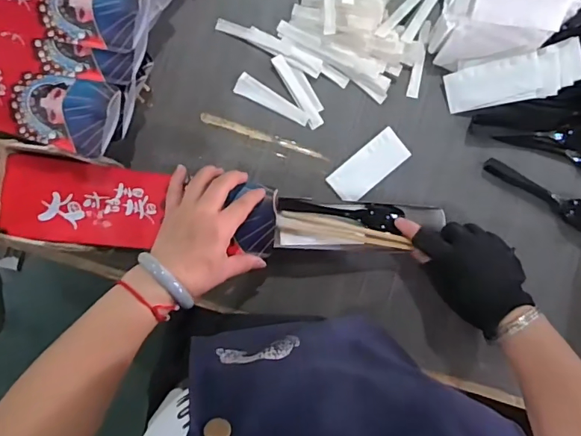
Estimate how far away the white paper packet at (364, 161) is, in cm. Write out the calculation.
Opposite edges: (336, 194), (401, 140)
True size across the view ~ 9.7 cm
Size in pixels = sqrt((401 - 336)**2 + (194 - 140)**2) = 85 px
Focal length ~ 470 px
Depth = focal length * true size / size in pixels = 470 * 9.7 / 85 = 53.6 cm
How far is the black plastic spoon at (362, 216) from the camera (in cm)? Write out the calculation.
Opposite edges: (279, 197), (395, 219)
True size across the view ~ 13.2 cm
Size in pixels = sqrt((395 - 279)**2 + (219 - 197)**2) = 118 px
Depth = focal length * true size / size in pixels = 470 * 13.2 / 118 = 52.6 cm
